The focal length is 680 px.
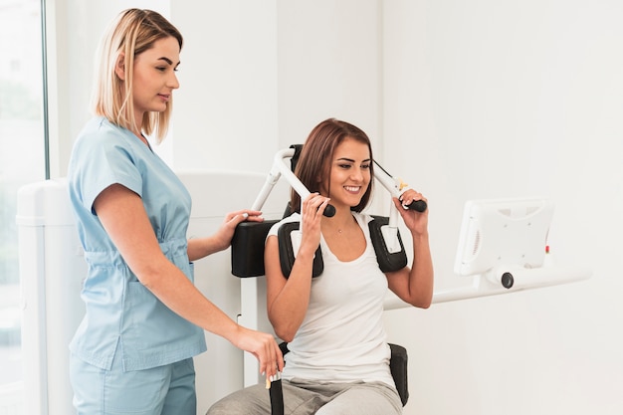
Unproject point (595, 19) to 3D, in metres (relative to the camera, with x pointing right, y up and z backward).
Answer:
(0.90, 0.59, -2.14)

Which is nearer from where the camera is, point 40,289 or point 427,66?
point 40,289

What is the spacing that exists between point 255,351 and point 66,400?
52 cm

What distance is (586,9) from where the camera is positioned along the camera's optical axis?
217cm

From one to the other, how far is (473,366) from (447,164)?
2.52 feet

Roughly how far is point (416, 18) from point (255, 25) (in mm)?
682

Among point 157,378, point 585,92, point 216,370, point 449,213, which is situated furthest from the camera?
point 449,213

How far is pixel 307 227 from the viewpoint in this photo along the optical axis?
1523mm

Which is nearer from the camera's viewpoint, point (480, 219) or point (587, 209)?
point (480, 219)

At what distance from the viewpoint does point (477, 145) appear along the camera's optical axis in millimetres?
2486

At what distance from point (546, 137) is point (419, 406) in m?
1.20

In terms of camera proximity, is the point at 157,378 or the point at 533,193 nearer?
the point at 157,378

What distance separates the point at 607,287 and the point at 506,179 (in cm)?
50

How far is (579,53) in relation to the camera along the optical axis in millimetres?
2191

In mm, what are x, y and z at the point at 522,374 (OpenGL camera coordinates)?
(749, -592, -2408)

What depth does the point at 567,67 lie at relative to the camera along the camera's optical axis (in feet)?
7.30

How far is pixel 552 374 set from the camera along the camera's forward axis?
2330mm

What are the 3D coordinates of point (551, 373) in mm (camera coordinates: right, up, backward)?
(824, -570, -2332)

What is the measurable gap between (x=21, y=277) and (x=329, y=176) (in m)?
0.76

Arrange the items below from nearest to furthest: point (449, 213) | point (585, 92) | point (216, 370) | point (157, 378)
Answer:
1. point (157, 378)
2. point (216, 370)
3. point (585, 92)
4. point (449, 213)

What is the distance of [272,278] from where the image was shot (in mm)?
1632

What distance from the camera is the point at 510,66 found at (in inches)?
93.5

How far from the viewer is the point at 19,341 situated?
247 cm
